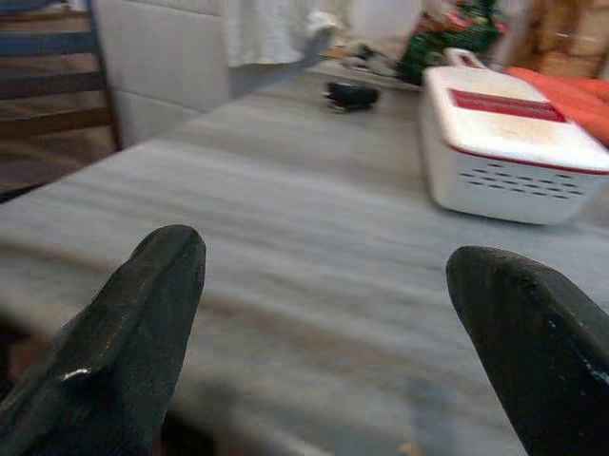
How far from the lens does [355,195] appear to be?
0.950 ft

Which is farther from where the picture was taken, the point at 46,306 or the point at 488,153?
the point at 488,153

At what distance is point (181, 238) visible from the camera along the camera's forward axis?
90mm

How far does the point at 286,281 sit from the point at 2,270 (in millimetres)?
147

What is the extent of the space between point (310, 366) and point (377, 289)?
0.202 ft

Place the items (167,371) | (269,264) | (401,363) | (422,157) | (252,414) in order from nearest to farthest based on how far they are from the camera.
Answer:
(167,371)
(252,414)
(401,363)
(269,264)
(422,157)

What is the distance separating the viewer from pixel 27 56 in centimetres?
79.8

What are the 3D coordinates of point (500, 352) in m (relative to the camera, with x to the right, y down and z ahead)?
(0.040, 0.026, 0.080)

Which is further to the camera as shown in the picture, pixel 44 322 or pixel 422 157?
pixel 422 157

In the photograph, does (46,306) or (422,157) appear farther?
(422,157)

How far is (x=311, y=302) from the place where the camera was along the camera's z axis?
7.80 inches

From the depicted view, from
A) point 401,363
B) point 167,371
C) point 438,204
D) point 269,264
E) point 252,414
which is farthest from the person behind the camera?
point 438,204

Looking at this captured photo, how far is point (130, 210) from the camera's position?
0.823ft

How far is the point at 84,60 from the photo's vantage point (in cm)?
83.1

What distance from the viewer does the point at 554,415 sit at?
0.214 feet

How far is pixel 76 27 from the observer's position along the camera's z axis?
2.673ft

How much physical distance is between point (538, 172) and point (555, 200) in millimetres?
27

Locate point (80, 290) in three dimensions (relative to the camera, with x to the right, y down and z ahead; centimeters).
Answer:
(-11.3, 3.0, 19.2)

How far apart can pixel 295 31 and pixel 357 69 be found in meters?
0.19

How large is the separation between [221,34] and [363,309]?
0.84 m

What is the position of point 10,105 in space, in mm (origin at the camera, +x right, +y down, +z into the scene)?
(-625, -261, 810)

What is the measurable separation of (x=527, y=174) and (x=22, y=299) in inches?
11.24

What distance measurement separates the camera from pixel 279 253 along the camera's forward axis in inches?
8.96
